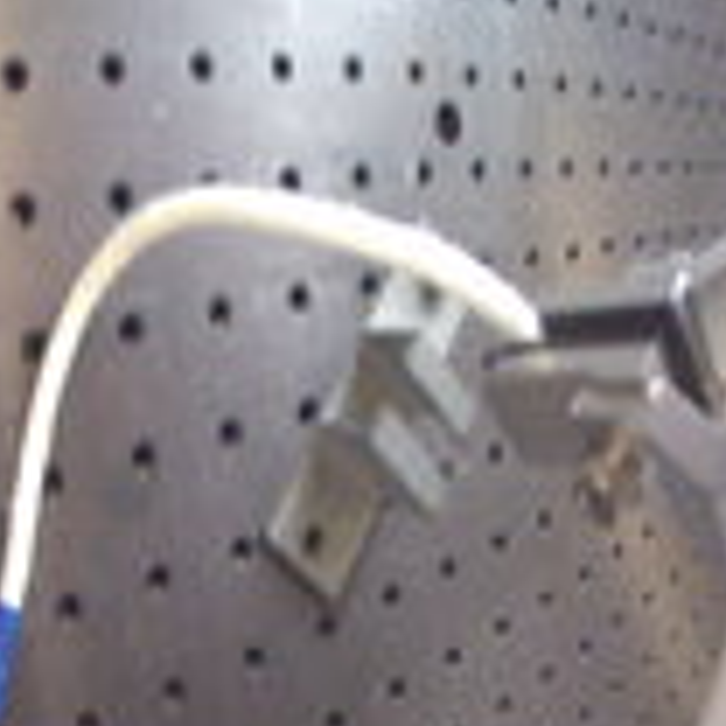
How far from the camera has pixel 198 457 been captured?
0.624ft

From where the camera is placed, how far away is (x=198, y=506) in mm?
190

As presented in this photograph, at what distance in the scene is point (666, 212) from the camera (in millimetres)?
323

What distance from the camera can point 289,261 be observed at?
20.5 cm

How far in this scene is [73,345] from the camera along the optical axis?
0.162m

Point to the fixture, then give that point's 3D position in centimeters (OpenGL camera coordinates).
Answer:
[380, 457], at (0.5, -1.9, -19.3)

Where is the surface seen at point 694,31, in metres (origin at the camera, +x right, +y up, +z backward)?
(0.171, 0.129, -0.339)

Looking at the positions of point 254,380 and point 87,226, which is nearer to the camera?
point 87,226

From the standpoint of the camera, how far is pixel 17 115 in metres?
0.158

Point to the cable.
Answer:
[136, 233]

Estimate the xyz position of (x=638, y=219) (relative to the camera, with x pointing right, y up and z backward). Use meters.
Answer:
(0.122, 0.048, -0.308)

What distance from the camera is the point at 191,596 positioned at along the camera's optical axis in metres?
0.190

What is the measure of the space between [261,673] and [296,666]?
12 millimetres

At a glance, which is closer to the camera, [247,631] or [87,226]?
[87,226]

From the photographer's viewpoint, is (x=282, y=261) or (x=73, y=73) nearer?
(x=73, y=73)

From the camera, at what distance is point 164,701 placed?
0.186 meters

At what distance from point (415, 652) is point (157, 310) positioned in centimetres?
12.2
